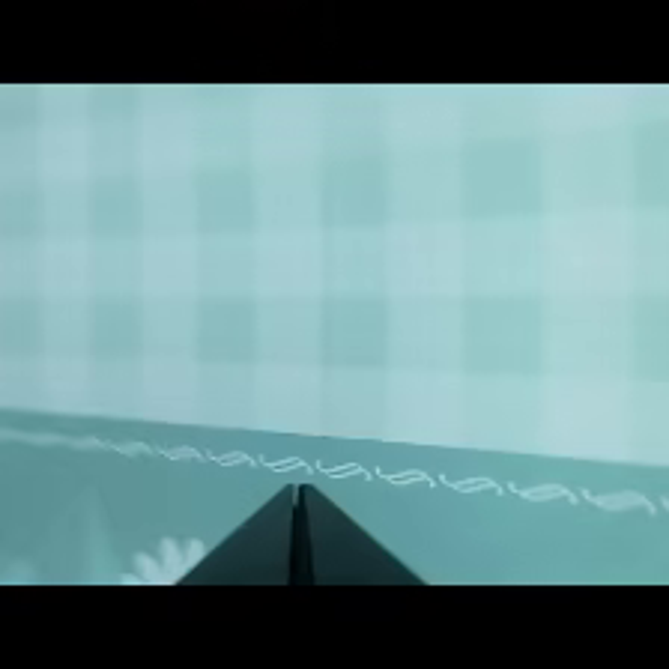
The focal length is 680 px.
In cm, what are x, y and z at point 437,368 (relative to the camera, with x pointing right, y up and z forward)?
(8.1, 0.2, 37.6)

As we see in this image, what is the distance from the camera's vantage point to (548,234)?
35.2cm

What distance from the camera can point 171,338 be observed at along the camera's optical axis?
0.44 m

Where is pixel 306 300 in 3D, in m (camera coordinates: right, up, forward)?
(0.009, 0.043, 0.406)

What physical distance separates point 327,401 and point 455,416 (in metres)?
0.07

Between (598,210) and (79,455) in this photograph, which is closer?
(598,210)

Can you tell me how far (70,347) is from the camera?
47.7cm

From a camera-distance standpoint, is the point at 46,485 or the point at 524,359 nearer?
the point at 524,359

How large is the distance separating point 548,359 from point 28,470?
1.200 feet

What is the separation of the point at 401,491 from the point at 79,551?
24.1cm

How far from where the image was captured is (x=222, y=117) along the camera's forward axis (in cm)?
42.8

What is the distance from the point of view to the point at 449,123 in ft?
1.22

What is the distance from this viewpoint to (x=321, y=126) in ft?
1.32

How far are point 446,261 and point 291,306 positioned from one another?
95mm

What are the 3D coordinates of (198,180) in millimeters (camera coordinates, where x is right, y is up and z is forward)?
(-58, 122, 436)

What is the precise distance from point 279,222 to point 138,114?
129mm

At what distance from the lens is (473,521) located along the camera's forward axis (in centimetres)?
37.2

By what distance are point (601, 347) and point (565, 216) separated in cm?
6.9

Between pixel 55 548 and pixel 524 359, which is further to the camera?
pixel 55 548

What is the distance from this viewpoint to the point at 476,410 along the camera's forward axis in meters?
0.37

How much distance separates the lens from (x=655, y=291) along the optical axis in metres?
0.33
